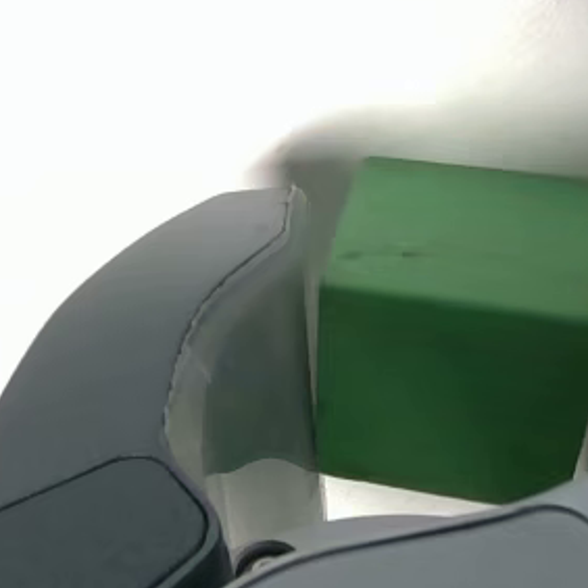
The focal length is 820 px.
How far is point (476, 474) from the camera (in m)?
0.123
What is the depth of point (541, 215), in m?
0.126
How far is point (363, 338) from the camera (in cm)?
11.6
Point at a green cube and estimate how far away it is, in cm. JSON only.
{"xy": [461, 334], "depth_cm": 11.2}
